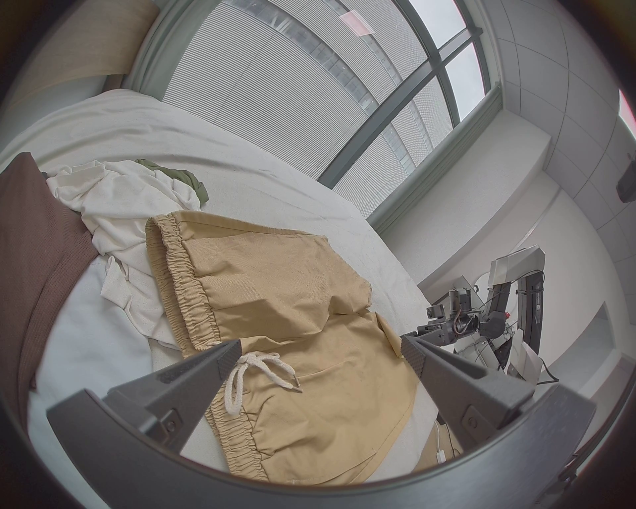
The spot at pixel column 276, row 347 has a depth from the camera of 7.6 in.
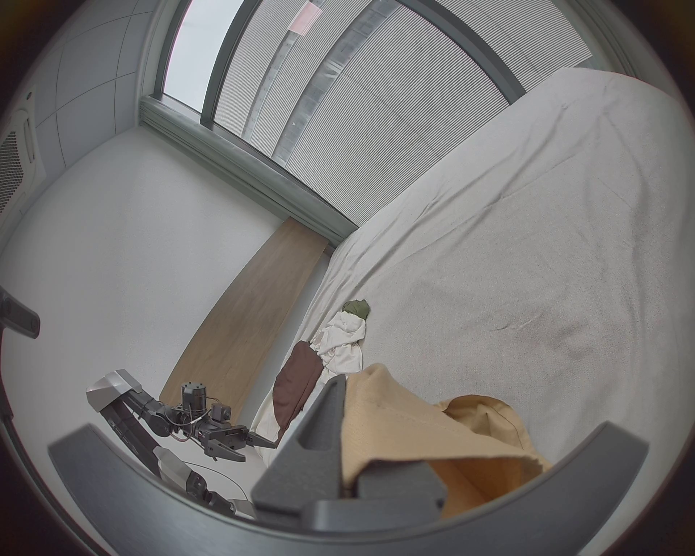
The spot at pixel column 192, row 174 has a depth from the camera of 44.8 in.
